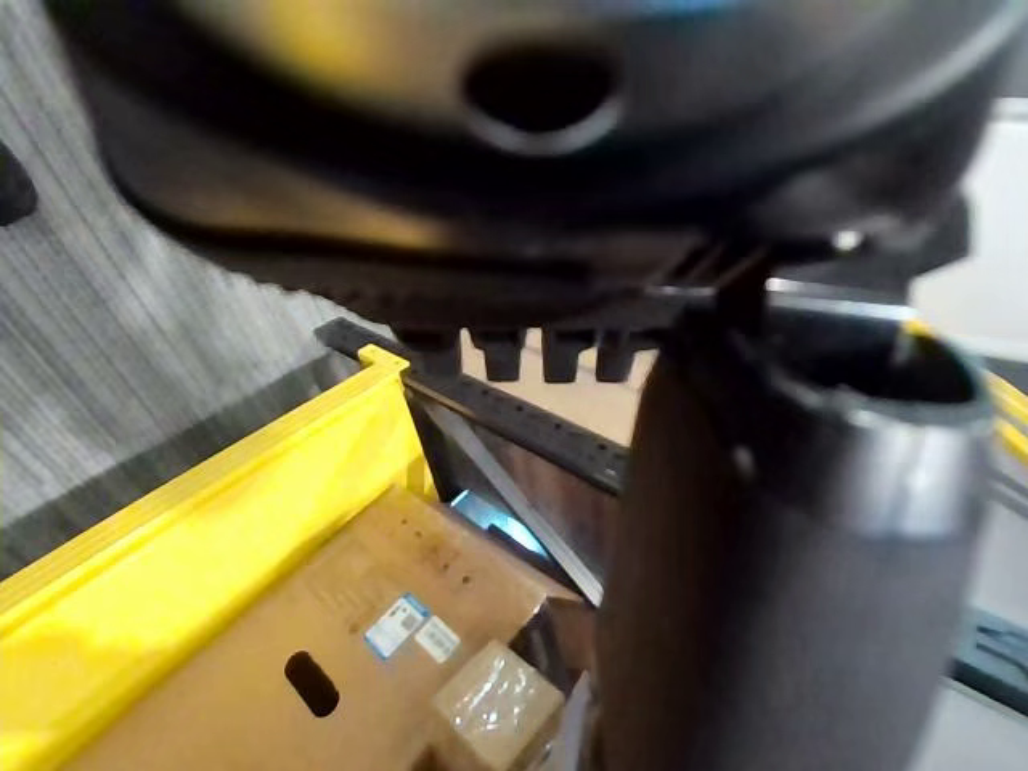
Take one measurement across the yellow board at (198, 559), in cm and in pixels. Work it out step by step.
Physical size ≈ 16.1 cm
Edges: (150, 493), (237, 613)
Size in pixels = √((237 − 150)² + (613 − 493)²) = 148 px
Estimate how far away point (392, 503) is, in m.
0.61
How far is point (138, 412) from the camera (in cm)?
63.7
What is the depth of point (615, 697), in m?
0.07
